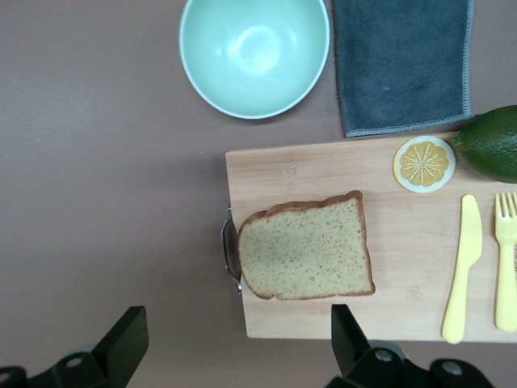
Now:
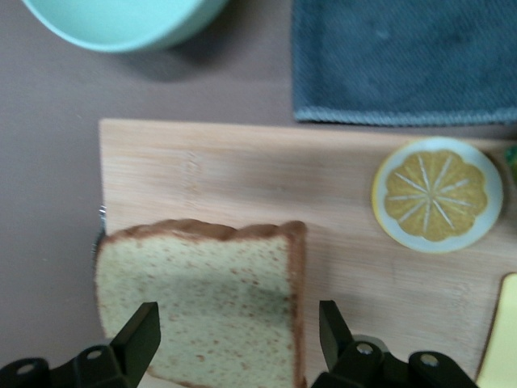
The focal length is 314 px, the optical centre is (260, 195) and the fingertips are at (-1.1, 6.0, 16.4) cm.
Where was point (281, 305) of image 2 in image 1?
[357, 235]
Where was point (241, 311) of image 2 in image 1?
[335, 244]
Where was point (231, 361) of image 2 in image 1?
[331, 276]
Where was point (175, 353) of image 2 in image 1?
[296, 281]
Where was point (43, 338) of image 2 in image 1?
[183, 306]
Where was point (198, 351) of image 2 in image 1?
[310, 275]
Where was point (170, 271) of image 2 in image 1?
[289, 232]
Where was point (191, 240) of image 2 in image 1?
[301, 211]
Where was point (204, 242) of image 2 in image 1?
[309, 210]
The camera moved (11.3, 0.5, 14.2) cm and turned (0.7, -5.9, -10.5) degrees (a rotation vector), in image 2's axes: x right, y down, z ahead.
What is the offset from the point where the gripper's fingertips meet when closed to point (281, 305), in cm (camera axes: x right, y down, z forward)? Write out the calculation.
Match in image 1: (357, 235)
Lens distortion: small
With the camera's turn undone = (357, 235) rotated by (-0.7, 5.9, 10.5) degrees = (384, 261)
Parallax in x = 384 − 281 = 103 px
Pixels from centre = 384 − 260 = 124 px
Depth = (focal length × move right − pixels from centre × move ahead) ÷ parallax = (314 × 11.3 − 124 × 14.2) ÷ 103 = (3548.2 − 1760.8) ÷ 103 = 1787.4 ÷ 103 = 17.4 cm
Right of the camera = (x − centre x) × depth ÷ focal length = (281 − 260) × 17.4 ÷ 314 = 1.2 cm
Down from the camera = (y − centre y) × depth ÷ focal length = (305 − 195) × 17.4 ÷ 314 = 6.1 cm
From the fingertips = (right, down, depth) − fingertips = (1.2, 6.1, 17.4) − (-1.1, 6.0, 16.4) = (2.3, 0.1, 1.0) cm
Between the fingers? maybe
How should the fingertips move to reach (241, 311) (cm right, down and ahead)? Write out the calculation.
Match in image 1: (335, 244)
Lens distortion: small
With the camera's turn undone = (335, 244) rotated by (-0.7, 5.9, 10.5) degrees = (359, 266)
Parallax in x = 359 − 241 = 118 px
Pixels from centre = 359 − 260 = 99 px
Depth = (focal length × move right − pixels from centre × move ahead) ÷ parallax = (314 × 11.3 − 99 × 14.2) ÷ 118 = (3548.2 − 1405.8) ÷ 118 = 2142.4 ÷ 118 = 18.2 cm
Right of the camera = (x − centre x) × depth ÷ focal length = (241 − 260) × 18.2 ÷ 314 = -1.1 cm
Down from the camera = (y − centre y) × depth ÷ focal length = (311 − 195) × 18.2 ÷ 314 = 6.7 cm
From the fingertips = (right, down, depth) − fingertips = (-1.1, 6.7, 18.2) − (-1.1, 6.0, 16.4) = (0.0, 0.7, 1.8) cm
Between the fingers? no
